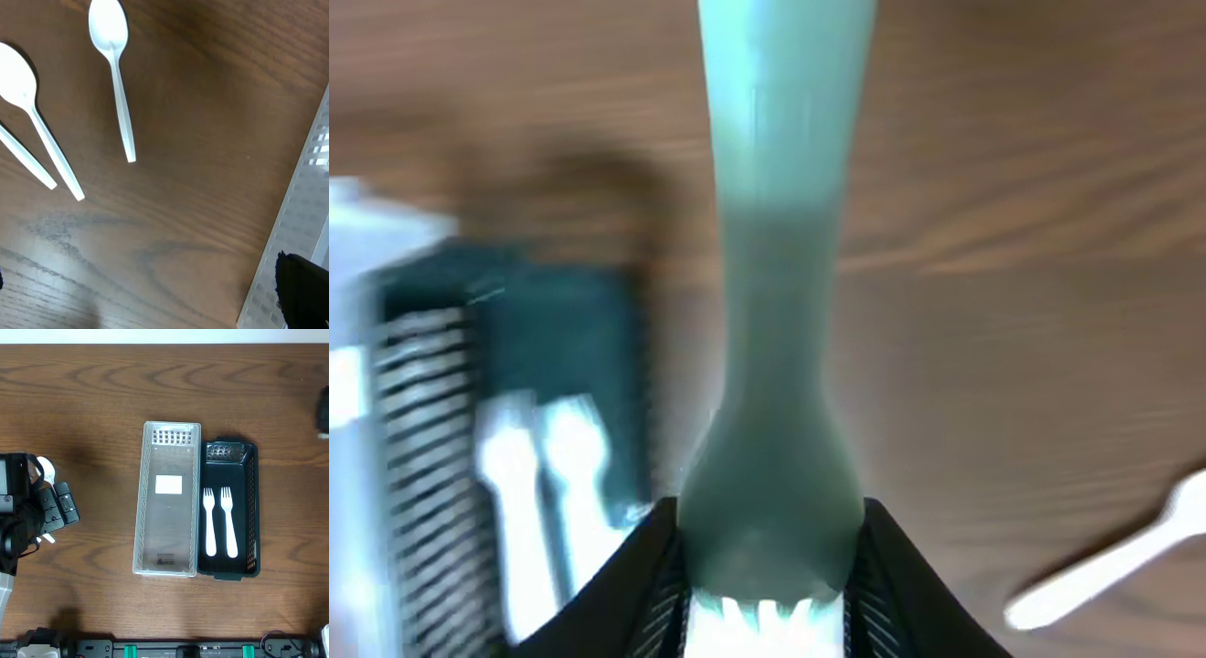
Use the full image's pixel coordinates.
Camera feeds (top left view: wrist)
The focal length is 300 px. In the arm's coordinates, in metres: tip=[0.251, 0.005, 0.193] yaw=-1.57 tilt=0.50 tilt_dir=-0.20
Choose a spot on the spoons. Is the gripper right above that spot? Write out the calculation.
Spoons: pixel (22, 100)
Where the gripper would land: (111, 204)
Gap right in the picture ≈ -0.087 m
Gap up in the picture ≈ 0.101 m
Picture right, in the arm's axes = (cos(yaw), sin(yaw)) = (cos(-1.57), sin(-1.57)) = (0.001, -1.000)
Picture up, in the arm's axes = (-sin(yaw), cos(yaw)) = (1.000, 0.001)
Move = gap right × picture right + gap up × picture up = -0.087 × (0.001, -1.000) + 0.101 × (1.000, 0.001) = (0.101, 0.087) m
New position = tip + move = (0.251, 0.005) + (0.101, 0.087) = (0.352, 0.092) m
Distance to move = √(0.101² + 0.087²) = 0.133 m
Lined up (within 0.02 m)? 0.133 ≥ 0.02, so no
